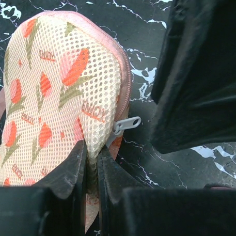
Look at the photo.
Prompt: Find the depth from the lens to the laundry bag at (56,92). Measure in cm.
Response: 15.9 cm

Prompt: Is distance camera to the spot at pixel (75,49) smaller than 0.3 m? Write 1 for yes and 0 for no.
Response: 1

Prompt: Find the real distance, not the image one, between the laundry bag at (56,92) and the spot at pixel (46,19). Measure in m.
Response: 0.053 m

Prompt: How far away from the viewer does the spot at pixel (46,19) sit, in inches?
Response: 6.2 in

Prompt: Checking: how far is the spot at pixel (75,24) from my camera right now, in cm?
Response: 14.9 cm

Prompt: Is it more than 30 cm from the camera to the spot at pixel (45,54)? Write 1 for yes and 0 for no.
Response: 0

